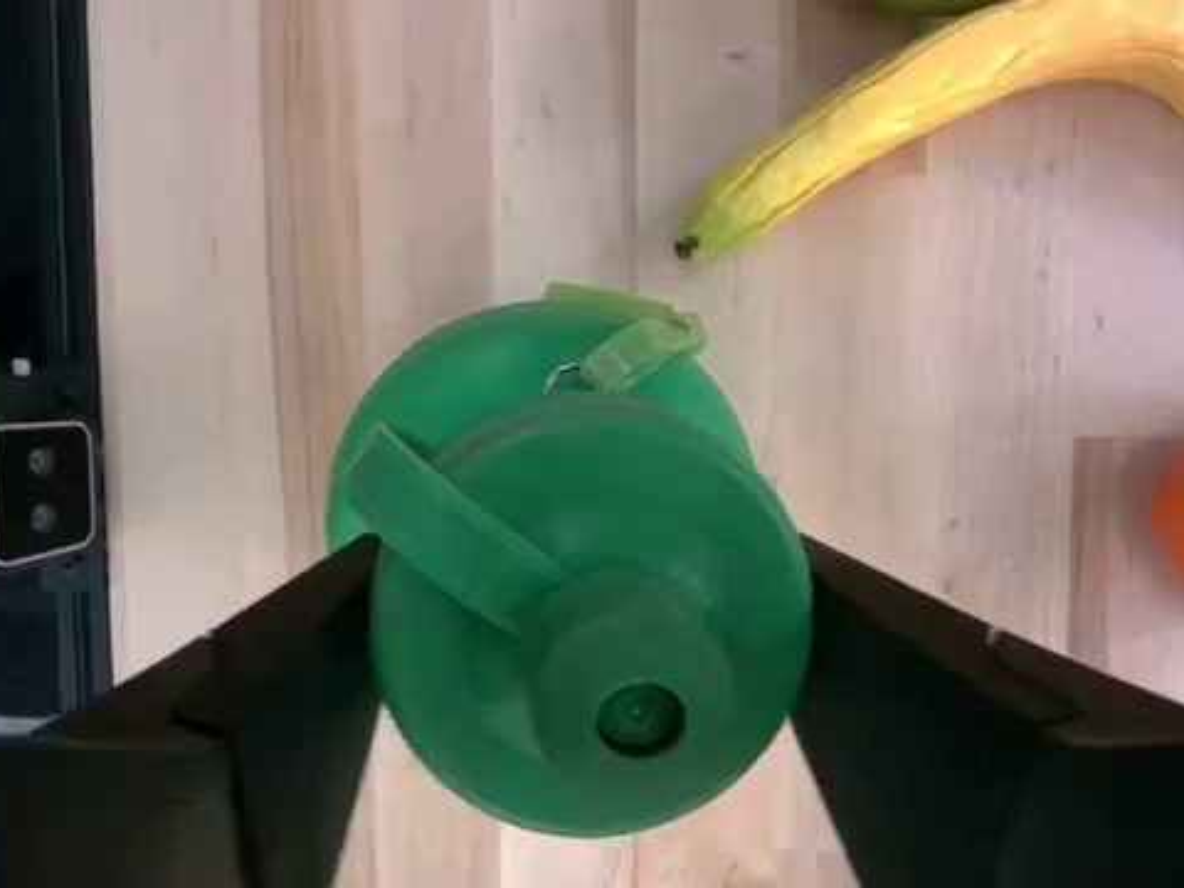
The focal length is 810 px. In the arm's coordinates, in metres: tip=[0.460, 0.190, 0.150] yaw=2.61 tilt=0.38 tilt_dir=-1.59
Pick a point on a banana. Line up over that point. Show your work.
Banana: pixel (1015, 87)
Going straight down, the gripper lands at: (596, 576)
Offset right in the image ≈ 0.099 m
Offset up in the image ≈ 0.109 m
Image right, in the arm's axes = (cos(yaw), sin(yaw)) = (cos(2.61), sin(2.61)) = (-0.862, 0.507)
Image up, in the arm's axes = (-sin(yaw), cos(yaw)) = (-0.507, -0.862)
Move = offset right × image right + offset up × image up = 0.099 × (-0.862, 0.507) + 0.109 × (-0.507, -0.862) = (-0.141, -0.044) m
New position = tip + move = (0.460, 0.190) + (-0.141, -0.044) = (0.319, 0.146) m
Distance to move = √((-0.141)² + (-0.044)²) = 0.148 m
Already lined up (within 0.02 m)? 0.148 ≥ 0.02, so no
